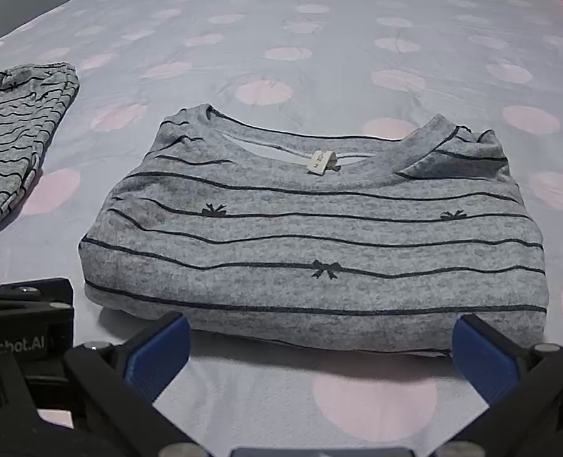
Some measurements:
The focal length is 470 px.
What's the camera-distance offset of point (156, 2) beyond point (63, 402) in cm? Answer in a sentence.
Along the optical axis, point (156, 2) is offset behind point (63, 402) by 92.0 centimetres.

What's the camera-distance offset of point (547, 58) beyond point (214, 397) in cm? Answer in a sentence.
Along the optical axis, point (547, 58) is offset behind point (214, 397) by 37.1 centimetres.

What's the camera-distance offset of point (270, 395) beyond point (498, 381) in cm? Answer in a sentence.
Along the optical axis, point (270, 395) is offset behind point (498, 381) by 15.7 centimetres.

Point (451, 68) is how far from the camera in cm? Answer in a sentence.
The camera is separated from point (451, 68) by 58.4 centimetres.

